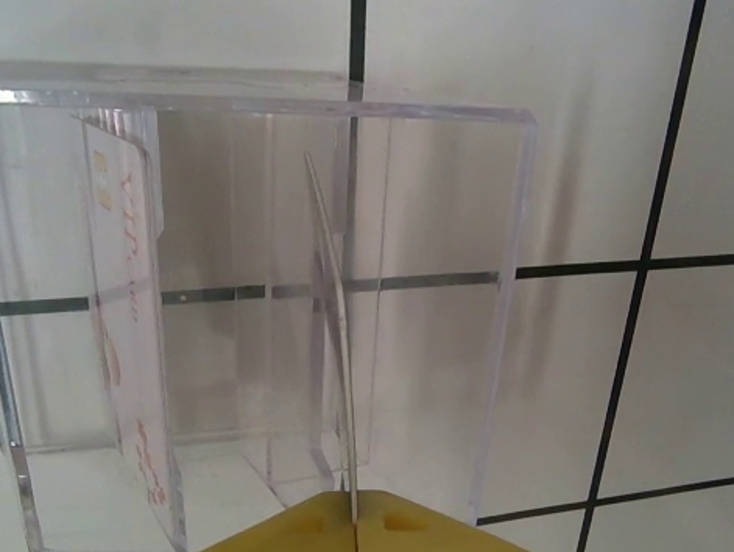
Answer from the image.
the depth at the spot at 435,314? Round it. -> The depth is 19 centimetres.
In this image, which is closer: the spot at 139,339 or the spot at 720,267? -> The spot at 139,339 is in front.
Can you tell how far the spot at 644,212 is from the camera? Round it. -> 20 centimetres from the camera.
